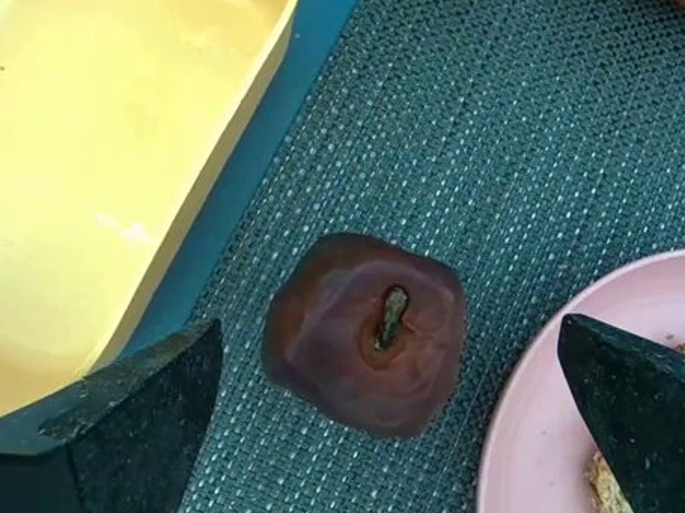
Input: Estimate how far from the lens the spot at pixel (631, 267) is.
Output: Approx. 7.2 inches
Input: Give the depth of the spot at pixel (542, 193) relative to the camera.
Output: Approx. 8.5 inches
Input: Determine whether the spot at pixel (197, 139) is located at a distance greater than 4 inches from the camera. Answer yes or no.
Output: Yes
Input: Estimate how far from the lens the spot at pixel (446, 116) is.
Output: Approx. 8.6 inches
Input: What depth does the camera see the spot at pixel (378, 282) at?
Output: Approx. 5.3 inches
